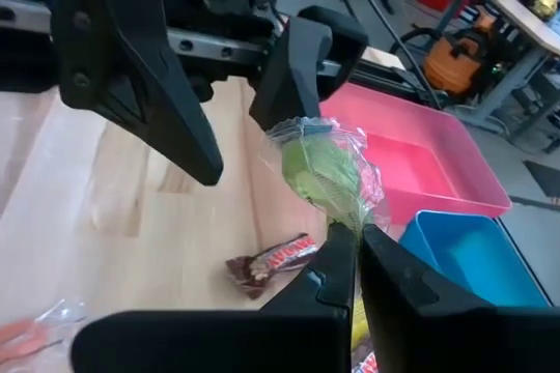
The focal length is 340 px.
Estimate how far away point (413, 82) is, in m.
0.68
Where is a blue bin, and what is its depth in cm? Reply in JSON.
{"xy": [459, 242], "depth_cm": 41.2}
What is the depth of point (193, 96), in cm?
11.7
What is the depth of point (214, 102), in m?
0.42
